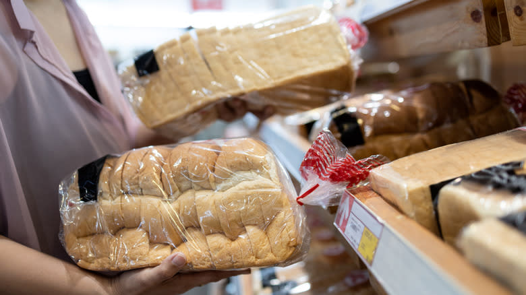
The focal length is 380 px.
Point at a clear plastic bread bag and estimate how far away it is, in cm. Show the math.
Pixel: (183, 209)
Edge pixels: (61, 211), (300, 207)
Size in pixels = sqrt((300 - 61)^2 + (211 - 207)^2) = 239 px
Physical size: about 27.2 cm
Depth = focal length * physical size / size in pixels = 380 * 27.2 / 239 = 43.2 cm
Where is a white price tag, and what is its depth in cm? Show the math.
Pixel: (359, 227)
Edge pixels: (343, 193), (373, 258)
Size in pixels = sqrt((373 - 343)^2 + (258 - 193)^2) = 72 px
Physical size: about 6.9 cm
Depth = focal length * physical size / size in pixels = 380 * 6.9 / 72 = 36.4 cm
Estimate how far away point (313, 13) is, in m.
0.616
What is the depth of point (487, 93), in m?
0.584
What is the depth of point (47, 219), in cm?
54.5
